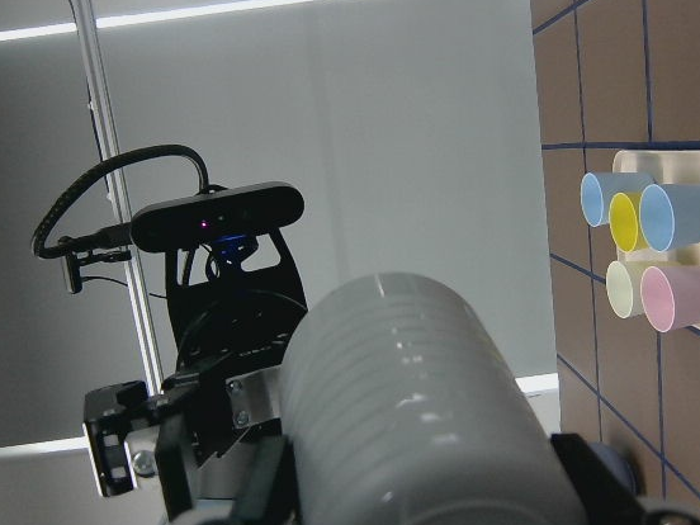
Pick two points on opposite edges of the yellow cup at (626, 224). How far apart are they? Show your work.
Real size ≈ 7.3 cm
Edge pixels: (623, 193), (630, 251)
Apparent size = sqrt((630 - 623)^2 + (251 - 193)^2) = 58 px
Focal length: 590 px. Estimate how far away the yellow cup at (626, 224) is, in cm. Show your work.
Distance from the camera = focal length * real size / apparent size = 590 * 7.3 / 58 = 74.3 cm
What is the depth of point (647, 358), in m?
0.915
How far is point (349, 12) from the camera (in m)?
1.996
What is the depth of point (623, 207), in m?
0.745
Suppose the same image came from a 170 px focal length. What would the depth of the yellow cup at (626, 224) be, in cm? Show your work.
Distance from the camera = focal length * real size / apparent size = 170 * 7.3 / 58 = 21.4 cm
